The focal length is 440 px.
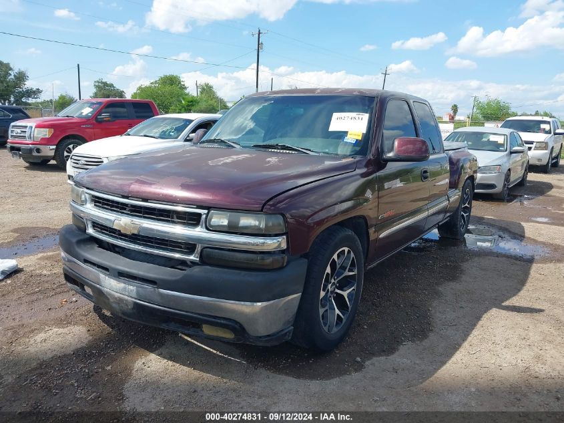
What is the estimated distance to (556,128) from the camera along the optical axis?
1639 cm

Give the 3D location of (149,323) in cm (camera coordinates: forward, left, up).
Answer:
(264, 80, -68)

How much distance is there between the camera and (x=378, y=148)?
11.8 feet

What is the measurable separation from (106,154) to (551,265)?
24.3 feet

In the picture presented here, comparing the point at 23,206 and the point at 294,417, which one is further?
the point at 23,206

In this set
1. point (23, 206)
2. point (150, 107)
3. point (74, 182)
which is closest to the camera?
point (74, 182)

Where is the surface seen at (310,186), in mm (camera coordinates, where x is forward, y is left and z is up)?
(2795, -179, 158)

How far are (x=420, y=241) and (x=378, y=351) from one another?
351 centimetres

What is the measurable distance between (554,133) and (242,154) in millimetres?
15642

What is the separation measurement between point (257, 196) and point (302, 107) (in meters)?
1.69

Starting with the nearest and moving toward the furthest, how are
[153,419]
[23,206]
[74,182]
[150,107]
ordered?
1. [153,419]
2. [74,182]
3. [23,206]
4. [150,107]

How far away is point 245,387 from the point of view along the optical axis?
270 cm

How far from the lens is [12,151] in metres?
12.0

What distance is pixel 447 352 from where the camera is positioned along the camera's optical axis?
3223 mm

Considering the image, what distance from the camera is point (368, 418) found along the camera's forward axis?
2461 mm

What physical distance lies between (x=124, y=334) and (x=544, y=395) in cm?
288

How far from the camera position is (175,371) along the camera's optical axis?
286 centimetres

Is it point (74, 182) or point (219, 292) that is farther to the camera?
point (74, 182)

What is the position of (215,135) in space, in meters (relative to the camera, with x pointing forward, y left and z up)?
(4.23, 0.65, 0.73)

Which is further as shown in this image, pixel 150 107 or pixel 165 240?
pixel 150 107

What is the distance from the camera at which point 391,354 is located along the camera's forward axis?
125 inches

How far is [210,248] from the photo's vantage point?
251cm

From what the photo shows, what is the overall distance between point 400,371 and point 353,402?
0.52 metres
